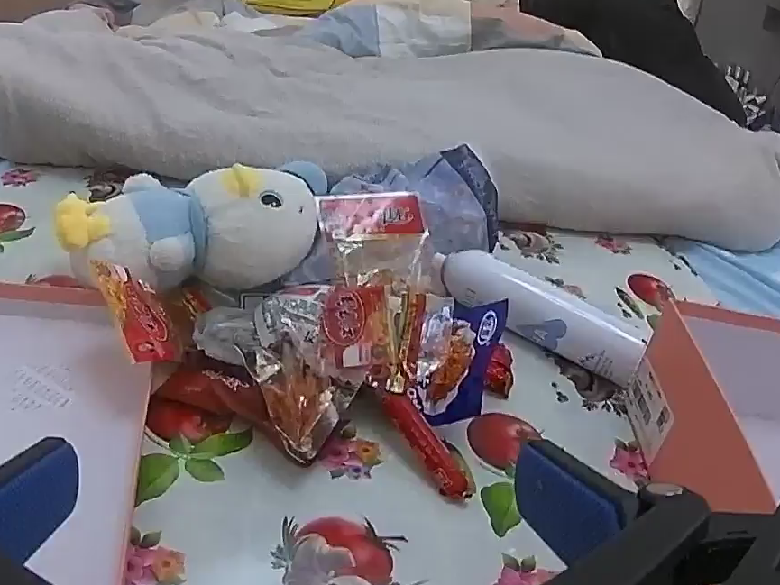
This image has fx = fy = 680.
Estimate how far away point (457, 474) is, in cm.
47.0
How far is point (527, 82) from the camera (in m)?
1.012
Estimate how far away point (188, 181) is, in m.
0.789
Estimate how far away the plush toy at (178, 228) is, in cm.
61.5
